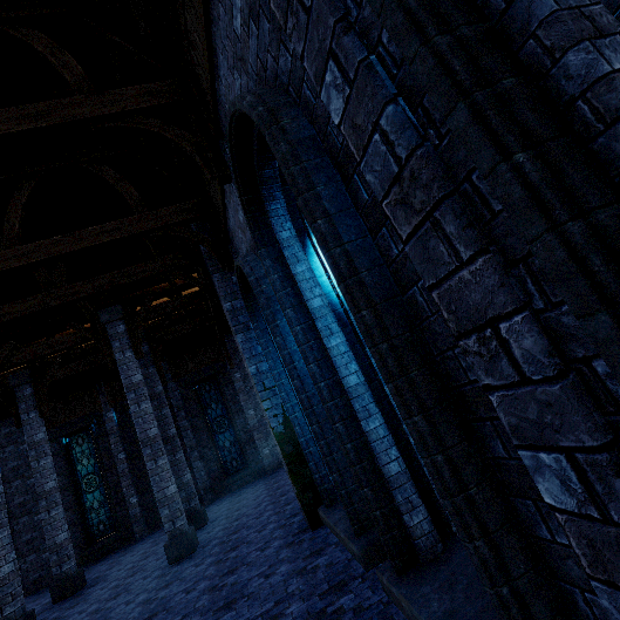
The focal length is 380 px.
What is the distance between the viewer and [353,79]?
5.40 feet

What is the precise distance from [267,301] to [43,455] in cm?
1242

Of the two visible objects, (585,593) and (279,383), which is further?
(279,383)

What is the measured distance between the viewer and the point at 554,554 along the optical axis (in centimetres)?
171

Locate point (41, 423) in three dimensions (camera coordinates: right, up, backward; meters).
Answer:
(-9.32, -3.90, -13.31)

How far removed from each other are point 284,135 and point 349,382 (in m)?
2.24

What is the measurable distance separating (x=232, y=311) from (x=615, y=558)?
778cm

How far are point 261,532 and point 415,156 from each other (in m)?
9.66

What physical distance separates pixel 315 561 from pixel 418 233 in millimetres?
6145

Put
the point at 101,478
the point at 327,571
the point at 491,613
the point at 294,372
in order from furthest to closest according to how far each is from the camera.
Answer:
the point at 101,478
the point at 327,571
the point at 294,372
the point at 491,613

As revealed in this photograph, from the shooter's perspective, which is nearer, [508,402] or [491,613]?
[508,402]

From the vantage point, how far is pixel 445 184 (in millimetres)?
1409

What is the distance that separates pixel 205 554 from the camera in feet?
30.9

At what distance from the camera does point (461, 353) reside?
5.86ft

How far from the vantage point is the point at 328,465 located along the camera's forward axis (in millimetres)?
4661

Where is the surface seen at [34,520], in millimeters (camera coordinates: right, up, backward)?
(-11548, -8787, -16320)

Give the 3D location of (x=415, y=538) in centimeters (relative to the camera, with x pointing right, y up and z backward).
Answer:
(89, -191, -328)

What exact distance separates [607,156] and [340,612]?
5193 millimetres

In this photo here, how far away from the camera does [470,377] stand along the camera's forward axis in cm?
179

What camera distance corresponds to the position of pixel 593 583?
57.1 inches

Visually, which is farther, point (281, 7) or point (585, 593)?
point (281, 7)

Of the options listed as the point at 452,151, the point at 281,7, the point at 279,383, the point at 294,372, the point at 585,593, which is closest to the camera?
the point at 452,151

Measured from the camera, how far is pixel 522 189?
866 millimetres
